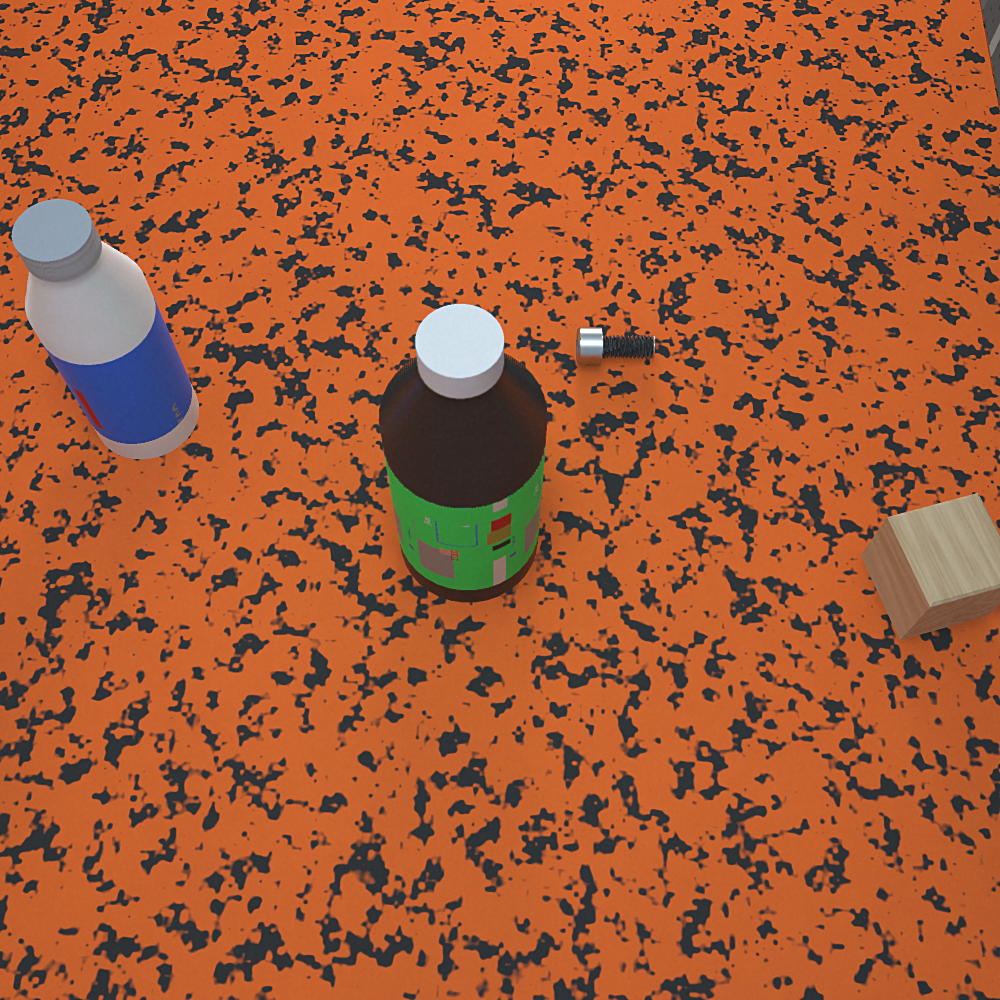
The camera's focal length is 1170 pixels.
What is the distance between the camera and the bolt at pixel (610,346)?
Approx. 569 mm.
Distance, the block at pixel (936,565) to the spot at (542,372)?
Approx. 206 mm.
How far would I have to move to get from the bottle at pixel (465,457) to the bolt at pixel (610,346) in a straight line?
Approx. 177 mm.
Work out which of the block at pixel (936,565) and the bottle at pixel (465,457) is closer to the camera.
The bottle.
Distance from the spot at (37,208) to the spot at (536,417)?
Approx. 208 mm.
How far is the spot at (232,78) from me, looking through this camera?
Approx. 666 mm.
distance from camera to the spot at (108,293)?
Approx. 463 mm.
